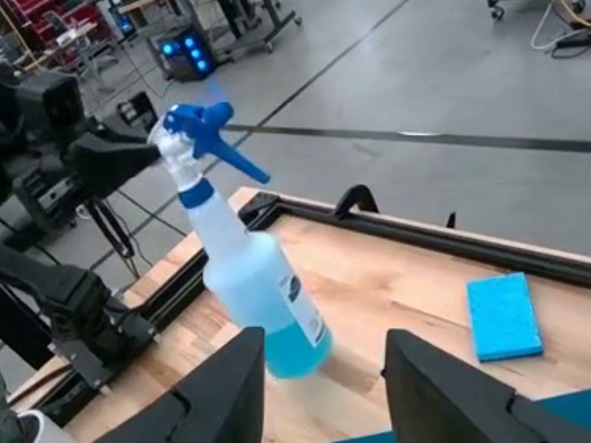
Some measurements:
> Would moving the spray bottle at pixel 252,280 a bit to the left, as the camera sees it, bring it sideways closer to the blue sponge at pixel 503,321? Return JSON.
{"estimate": "no"}
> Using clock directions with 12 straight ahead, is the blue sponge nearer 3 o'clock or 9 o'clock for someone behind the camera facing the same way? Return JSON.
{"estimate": "3 o'clock"}
